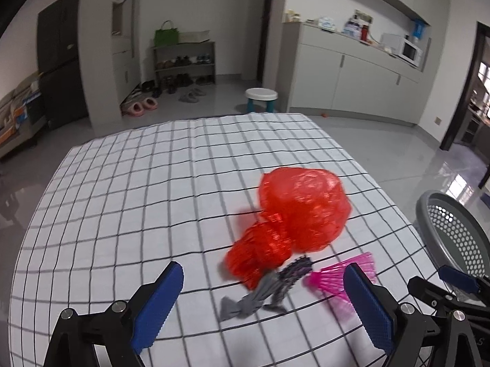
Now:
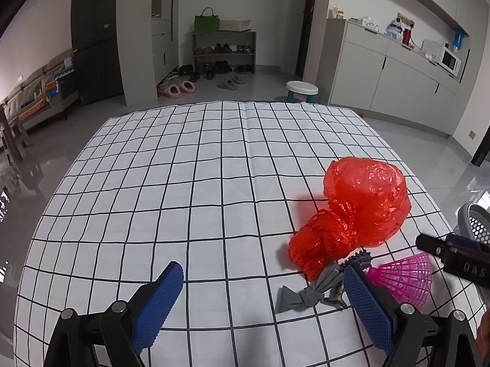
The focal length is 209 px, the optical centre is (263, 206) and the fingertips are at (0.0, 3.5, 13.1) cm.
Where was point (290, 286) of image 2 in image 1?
[231, 296]
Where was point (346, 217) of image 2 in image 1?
[277, 228]
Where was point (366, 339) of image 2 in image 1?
[314, 341]
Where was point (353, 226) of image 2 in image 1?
[287, 235]
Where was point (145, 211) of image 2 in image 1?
[105, 238]
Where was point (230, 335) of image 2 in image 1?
[181, 343]
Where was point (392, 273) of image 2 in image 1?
[332, 276]
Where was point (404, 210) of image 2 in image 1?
[344, 212]
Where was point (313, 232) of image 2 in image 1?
[245, 245]
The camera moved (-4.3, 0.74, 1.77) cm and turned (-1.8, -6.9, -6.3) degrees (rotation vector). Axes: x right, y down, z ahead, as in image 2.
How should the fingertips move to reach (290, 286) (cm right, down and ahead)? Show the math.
Match in image 1: (231, 296)
Lens distortion: too large to triangulate
Depth ≈ 18.8 cm
Right of the camera ≈ 2.6 cm
Down from the camera ≈ 7.6 cm
From the fingertips = (right, down, depth) - fingertips = (2.6, 7.6, 18.8) - (0.0, 3.5, 13.1) = (2.6, 4.1, 5.7) cm
Is that point where the fingertips would close? no
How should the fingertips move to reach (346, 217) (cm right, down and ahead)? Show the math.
Match in image 1: (277, 228)
Lens distortion: too large to triangulate
Depth ≈ 19.2 cm
Right of the camera ≈ 8.0 cm
Down from the camera ≈ 1.1 cm
From the fingertips = (right, down, depth) - fingertips = (8.0, 1.1, 19.2) - (0.0, 3.5, 13.1) = (8.0, -2.4, 6.1) cm
Is that point where the fingertips would close? no
